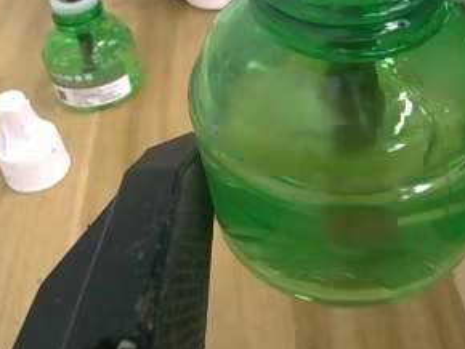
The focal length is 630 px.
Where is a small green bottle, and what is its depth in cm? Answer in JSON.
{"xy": [90, 55], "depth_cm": 28.3}
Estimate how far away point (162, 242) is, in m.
0.07
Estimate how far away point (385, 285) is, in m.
0.09
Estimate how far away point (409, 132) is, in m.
0.07
